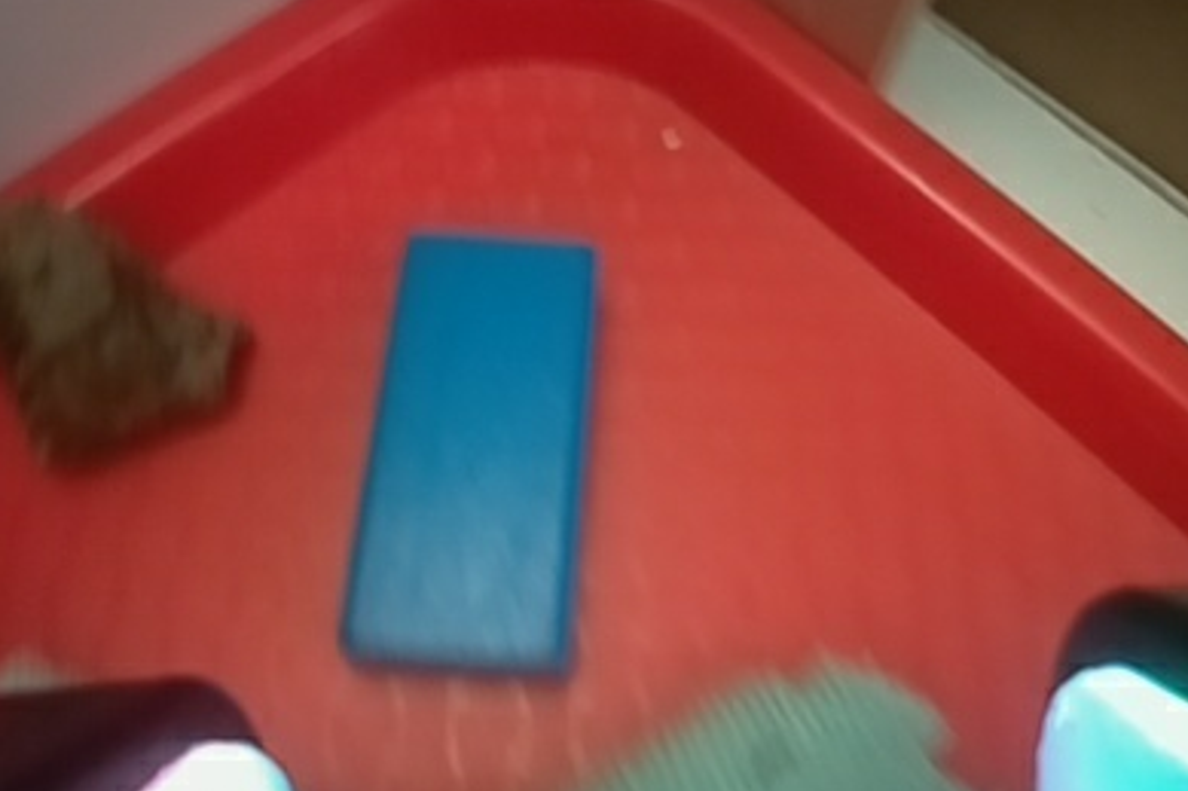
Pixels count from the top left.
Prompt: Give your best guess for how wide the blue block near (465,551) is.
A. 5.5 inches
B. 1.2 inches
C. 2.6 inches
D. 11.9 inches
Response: B.

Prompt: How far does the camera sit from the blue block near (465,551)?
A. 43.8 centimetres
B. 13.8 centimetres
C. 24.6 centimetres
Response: B.

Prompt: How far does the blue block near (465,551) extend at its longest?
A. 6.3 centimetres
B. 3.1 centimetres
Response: A.

